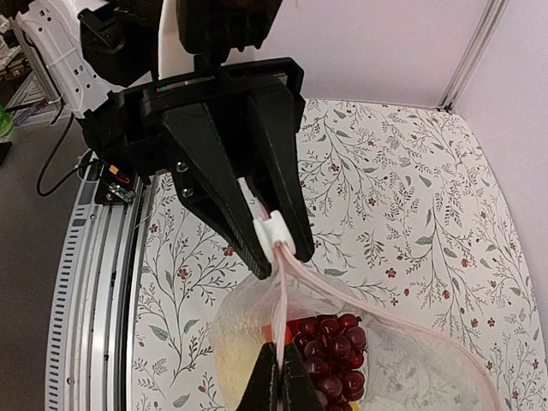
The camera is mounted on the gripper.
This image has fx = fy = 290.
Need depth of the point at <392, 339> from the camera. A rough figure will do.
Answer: 341 mm
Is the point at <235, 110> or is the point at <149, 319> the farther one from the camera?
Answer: the point at <149, 319>
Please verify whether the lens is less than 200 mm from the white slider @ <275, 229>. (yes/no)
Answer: yes
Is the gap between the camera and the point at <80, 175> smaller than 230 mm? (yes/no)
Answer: no
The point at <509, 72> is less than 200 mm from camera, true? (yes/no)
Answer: no
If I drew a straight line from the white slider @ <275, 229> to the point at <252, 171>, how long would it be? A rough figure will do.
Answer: 32 mm
